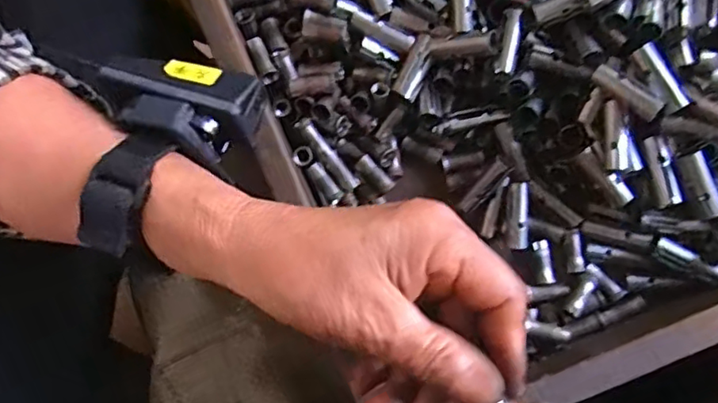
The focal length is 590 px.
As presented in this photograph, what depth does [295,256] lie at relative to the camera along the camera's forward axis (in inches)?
8.79

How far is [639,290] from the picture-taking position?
0.322 metres

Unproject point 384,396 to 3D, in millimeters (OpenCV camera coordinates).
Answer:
(11, 81, 243)

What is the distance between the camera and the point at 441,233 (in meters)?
0.221

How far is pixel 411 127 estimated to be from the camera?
34.3 cm

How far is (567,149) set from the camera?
322 mm

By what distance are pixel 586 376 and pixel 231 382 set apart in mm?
199

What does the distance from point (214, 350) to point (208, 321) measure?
1.8 centimetres

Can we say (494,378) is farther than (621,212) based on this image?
No

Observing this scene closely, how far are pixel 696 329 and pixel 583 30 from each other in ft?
0.525

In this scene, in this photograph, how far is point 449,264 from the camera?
0.221 metres

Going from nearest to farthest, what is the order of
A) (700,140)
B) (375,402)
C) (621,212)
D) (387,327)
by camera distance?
(387,327), (375,402), (700,140), (621,212)

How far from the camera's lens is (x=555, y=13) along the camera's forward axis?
0.308m

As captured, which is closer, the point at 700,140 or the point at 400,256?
the point at 400,256

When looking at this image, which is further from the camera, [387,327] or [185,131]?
[185,131]

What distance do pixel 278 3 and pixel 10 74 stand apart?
14.4 cm

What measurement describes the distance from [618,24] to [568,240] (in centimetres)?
11.7

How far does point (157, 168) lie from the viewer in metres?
0.249

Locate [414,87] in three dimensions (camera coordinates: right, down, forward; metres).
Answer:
(0.031, -0.063, 0.330)

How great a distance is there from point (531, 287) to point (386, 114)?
0.128m

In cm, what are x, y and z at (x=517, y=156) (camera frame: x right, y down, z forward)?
(9.0, -2.6, 33.5)

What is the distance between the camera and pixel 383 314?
219 mm

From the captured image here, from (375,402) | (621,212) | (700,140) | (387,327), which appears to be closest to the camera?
(387,327)
